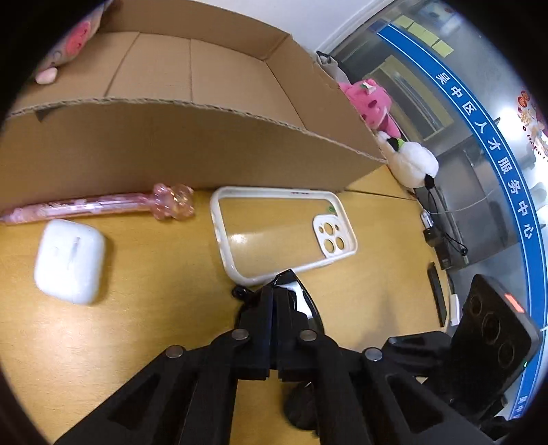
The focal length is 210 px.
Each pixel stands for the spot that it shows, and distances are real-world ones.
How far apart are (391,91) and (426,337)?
0.898 m

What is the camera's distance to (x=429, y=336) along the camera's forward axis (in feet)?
0.486

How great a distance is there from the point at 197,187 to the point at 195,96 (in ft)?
0.408

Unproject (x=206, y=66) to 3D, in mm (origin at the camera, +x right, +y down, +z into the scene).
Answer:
(-94, -232, 207)

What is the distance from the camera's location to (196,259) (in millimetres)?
127

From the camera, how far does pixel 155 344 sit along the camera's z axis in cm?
9.2

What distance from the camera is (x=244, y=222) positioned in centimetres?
15.8

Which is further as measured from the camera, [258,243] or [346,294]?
[346,294]

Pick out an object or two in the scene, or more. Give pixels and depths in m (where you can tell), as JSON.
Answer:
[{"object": "white phone case", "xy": [226, 246], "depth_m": 0.142}, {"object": "pink pen", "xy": [96, 207], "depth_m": 0.088}, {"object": "pink plush", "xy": [370, 103], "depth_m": 0.403}, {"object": "white earbud case", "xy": [69, 260]}, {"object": "white plush", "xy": [414, 164], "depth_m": 0.409}, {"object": "open cardboard box", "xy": [206, 144], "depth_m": 0.090}]

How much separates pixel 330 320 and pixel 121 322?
16.3cm

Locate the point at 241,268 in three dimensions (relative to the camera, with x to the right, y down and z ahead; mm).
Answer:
(-23, 22, 143)

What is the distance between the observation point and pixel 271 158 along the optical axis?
12.4 cm

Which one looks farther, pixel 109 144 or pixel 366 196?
pixel 366 196

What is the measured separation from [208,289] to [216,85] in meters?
0.232

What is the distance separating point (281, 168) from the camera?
0.144 meters

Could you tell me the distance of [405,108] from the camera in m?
0.593

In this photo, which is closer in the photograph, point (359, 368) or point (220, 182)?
point (359, 368)

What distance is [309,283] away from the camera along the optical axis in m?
0.176
